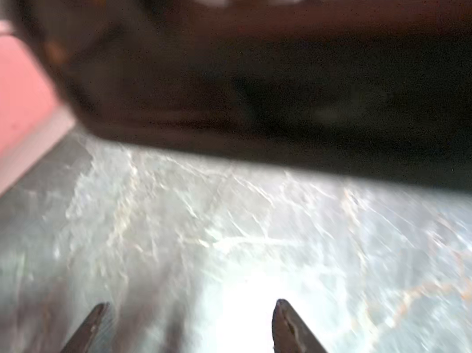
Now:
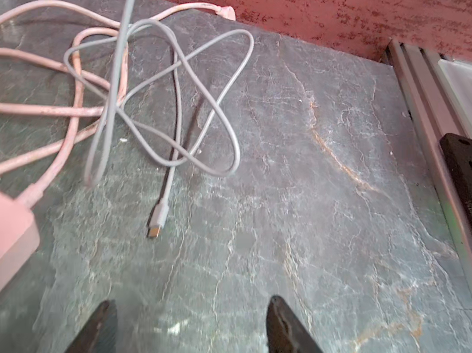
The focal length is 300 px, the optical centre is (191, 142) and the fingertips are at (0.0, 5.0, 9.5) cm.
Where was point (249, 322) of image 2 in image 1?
[301, 254]
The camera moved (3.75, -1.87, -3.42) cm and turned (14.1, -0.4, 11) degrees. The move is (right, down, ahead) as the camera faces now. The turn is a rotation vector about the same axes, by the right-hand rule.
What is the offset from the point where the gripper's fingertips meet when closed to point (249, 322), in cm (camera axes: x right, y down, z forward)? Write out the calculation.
Same point in image 1: (301, 254)
Lens distortion: small
Without the rotation = (301, 254) rotated by (-14.1, 0.4, -11) degrees = (347, 321)
Parallax in x = 347 - 249 = 98 px
Pixels from centre = 347 - 191 = 156 px
Depth = (focal length × move right - pixels from centre × move ahead) / parallax = (300 × 3.75 - 156 × (-3.42)) / 98 = (1125 - (-533.52)) / 98 = 1658.52 / 98 = 16.9 cm
Right of the camera ≈ 3.2 cm
Down from the camera ≈ 9.5 cm
Offset = (right, down, depth) - fingertips = (3.2, 9.5, 16.9) - (0.0, 5.0, 9.5) = (3.2, 4.5, 7.4) cm
Would closing now pinch that exact spot? no
